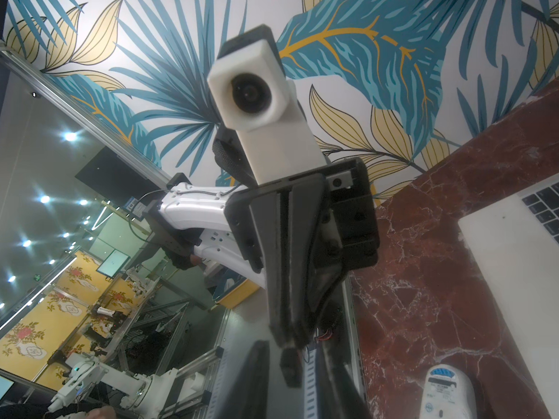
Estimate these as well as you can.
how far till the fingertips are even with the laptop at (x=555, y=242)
Counting only the direction the gripper points, the laptop at (x=555, y=242) is ahead of the jaw tips by 21.7 centimeters.
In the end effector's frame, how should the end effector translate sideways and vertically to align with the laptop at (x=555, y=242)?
In the gripper's frame, pointing the fingers straight at the laptop at (x=555, y=242) calls for a shift of 35.4 centimeters right and 9.1 centimeters down.
